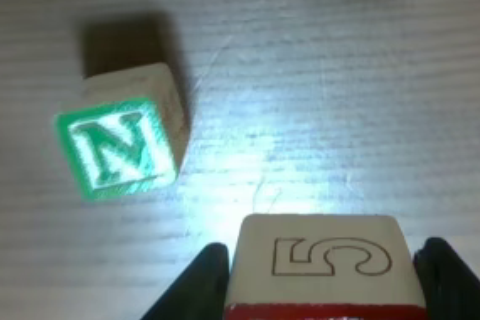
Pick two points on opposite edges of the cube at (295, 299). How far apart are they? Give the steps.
Real size ≈ 2.8 cm
Edge pixels: (226, 299), (423, 299)
Size in the image = 423 − 226 = 197 px
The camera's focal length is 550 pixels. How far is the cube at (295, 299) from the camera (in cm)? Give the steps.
Distance = focal length × real size / size in the image = 550 × 2.8 / 197 = 7.8 cm
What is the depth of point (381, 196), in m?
0.21
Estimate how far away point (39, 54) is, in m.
0.18
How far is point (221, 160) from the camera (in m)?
0.20
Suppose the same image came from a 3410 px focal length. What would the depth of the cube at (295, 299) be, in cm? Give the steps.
Distance = focal length × real size / size in the image = 3410 × 2.8 / 197 = 48.5 cm
